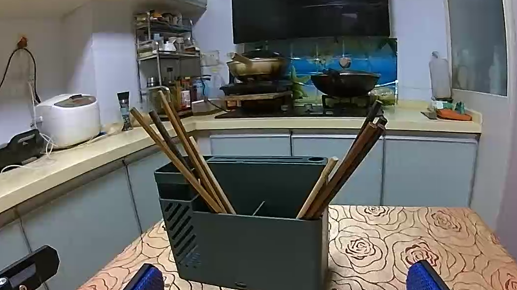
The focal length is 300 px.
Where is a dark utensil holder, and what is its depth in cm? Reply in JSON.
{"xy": [261, 249], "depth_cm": 35.1}
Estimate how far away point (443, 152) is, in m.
1.05
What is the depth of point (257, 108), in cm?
141.0
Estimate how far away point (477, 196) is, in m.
1.00
